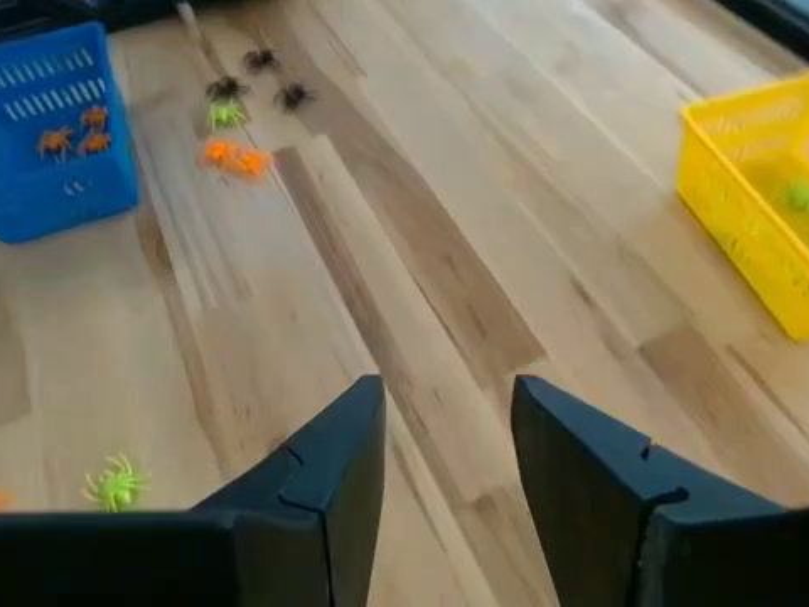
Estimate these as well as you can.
the orange spider at (54, 137) left-right relation to gripper: left
vertical aim offset for the yellow basket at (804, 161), gripper frame: 2 cm up
side shift to align with the yellow basket: 25 cm right
sideways move to the light green spider at (115, 489): 16 cm left
fingertips to the yellow basket along approach axis: 27 cm
